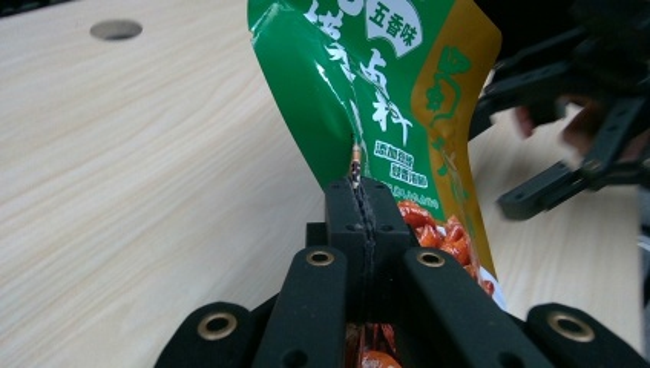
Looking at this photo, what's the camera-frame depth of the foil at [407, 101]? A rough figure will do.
Approx. 7 inches.
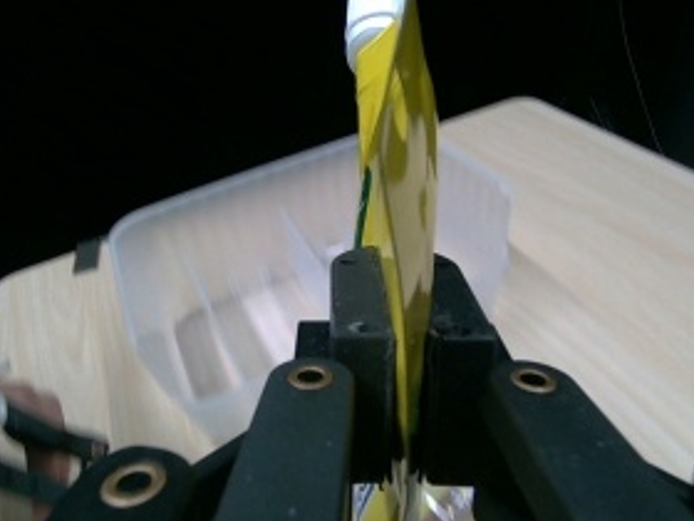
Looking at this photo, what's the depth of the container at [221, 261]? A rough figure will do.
Approx. 16 inches.
